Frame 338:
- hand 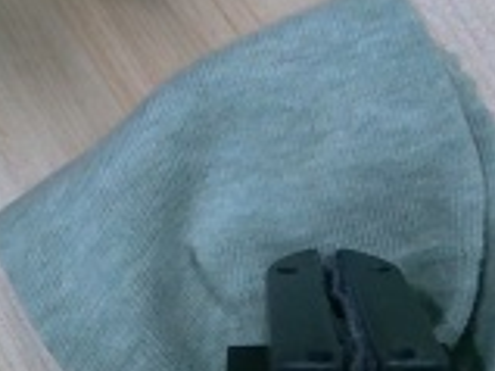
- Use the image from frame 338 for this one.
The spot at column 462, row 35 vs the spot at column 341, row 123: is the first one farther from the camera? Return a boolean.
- True
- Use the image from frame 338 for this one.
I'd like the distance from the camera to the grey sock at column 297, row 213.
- 9.6 centimetres, roughly.
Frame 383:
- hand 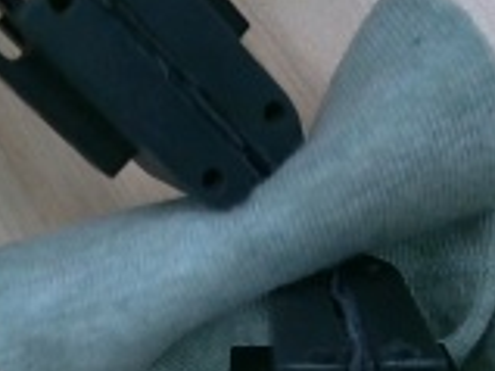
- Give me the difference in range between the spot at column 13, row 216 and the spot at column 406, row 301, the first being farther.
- I'd say 6.4 centimetres.
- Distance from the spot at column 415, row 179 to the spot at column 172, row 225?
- The distance is about 2.9 centimetres.
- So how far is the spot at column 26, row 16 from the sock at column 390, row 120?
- approx 4.1 centimetres
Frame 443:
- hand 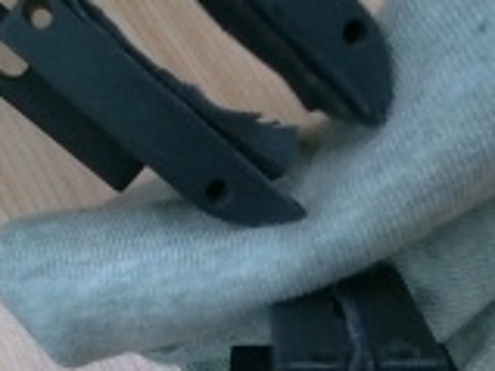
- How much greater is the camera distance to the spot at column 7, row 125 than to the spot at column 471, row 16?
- Looks like 7.9 centimetres.
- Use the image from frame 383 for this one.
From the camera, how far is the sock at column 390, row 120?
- The depth is 7.1 centimetres.
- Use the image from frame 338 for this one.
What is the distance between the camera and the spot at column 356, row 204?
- 9.5 centimetres or so.
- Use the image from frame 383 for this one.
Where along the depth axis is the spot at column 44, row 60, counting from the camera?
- The spot at column 44, row 60 sits about 8.1 centimetres away.
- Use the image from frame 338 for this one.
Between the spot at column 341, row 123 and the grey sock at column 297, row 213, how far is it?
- About 1.4 centimetres, straight-line.
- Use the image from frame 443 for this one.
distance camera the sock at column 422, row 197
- Depth: 7.1 centimetres.
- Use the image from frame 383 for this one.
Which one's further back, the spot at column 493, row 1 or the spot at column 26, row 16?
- The spot at column 493, row 1, by depth.
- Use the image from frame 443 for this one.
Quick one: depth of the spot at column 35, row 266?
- I'd estimate 7.9 centimetres.
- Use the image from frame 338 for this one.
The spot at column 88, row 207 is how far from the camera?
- Roughly 9.8 centimetres.
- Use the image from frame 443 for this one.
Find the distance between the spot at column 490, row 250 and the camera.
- I'd estimate 8.7 centimetres.
